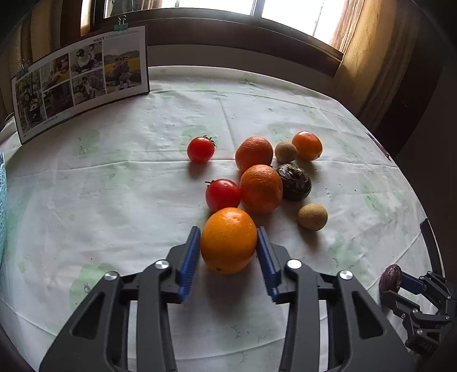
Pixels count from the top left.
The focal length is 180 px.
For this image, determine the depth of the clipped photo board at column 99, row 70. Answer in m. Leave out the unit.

0.190

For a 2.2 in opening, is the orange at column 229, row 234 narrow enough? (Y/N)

Y

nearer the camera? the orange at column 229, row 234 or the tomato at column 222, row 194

orange

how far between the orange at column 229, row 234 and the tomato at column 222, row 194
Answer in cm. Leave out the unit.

3.8

